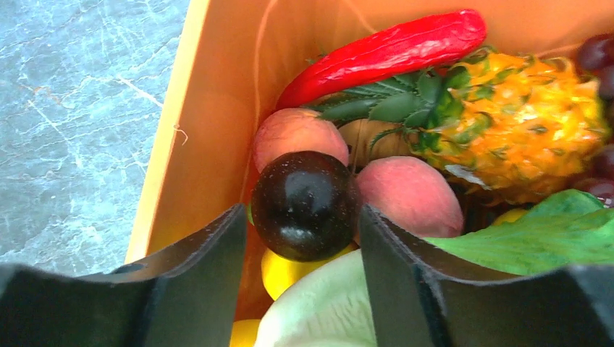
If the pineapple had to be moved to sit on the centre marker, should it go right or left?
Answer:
Left
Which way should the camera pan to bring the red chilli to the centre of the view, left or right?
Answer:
Right
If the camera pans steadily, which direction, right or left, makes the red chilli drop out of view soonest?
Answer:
Left
